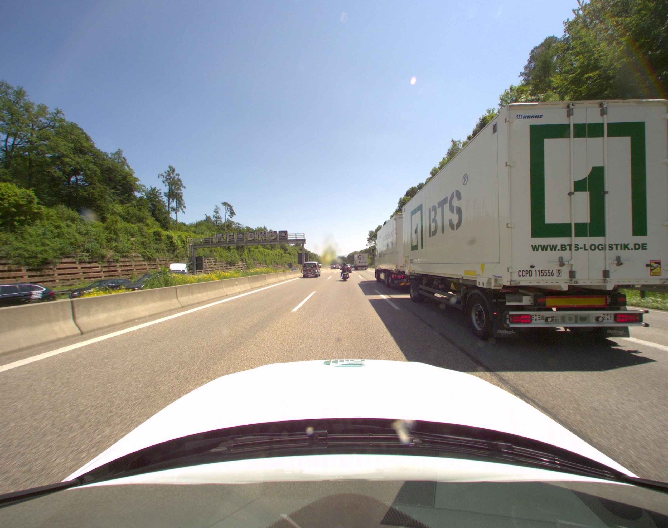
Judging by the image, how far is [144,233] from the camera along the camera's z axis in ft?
130

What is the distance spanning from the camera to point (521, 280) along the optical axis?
3807 millimetres

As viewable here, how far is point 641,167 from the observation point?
3387 mm

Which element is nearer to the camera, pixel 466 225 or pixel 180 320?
pixel 466 225

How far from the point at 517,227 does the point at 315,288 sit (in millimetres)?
13363

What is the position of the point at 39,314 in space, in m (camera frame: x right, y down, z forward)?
(-5.92, 0.99, 5.32)

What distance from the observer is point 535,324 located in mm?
3712

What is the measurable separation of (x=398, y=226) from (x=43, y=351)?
11.7 meters

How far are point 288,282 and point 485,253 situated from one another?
773 inches

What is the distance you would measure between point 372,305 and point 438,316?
8.00ft

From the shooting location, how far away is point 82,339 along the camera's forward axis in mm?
5683

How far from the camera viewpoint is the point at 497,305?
4.37 meters

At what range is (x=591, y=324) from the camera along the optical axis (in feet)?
12.1

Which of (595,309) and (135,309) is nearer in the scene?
(595,309)

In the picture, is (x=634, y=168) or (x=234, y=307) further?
(x=234, y=307)

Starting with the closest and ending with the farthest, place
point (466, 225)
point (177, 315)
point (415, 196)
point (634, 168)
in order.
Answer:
point (634, 168)
point (466, 225)
point (177, 315)
point (415, 196)

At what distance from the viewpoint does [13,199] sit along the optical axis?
77.6ft

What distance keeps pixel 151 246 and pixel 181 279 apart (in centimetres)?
3638

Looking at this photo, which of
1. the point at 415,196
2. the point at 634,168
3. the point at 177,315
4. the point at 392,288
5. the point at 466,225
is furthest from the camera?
the point at 392,288

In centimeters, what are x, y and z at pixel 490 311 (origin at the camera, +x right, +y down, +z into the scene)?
(286, 85, 459)

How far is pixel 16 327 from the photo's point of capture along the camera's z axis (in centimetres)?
498

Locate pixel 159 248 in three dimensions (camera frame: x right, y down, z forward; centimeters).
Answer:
(-2832, -254, 4231)

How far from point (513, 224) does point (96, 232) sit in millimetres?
42680
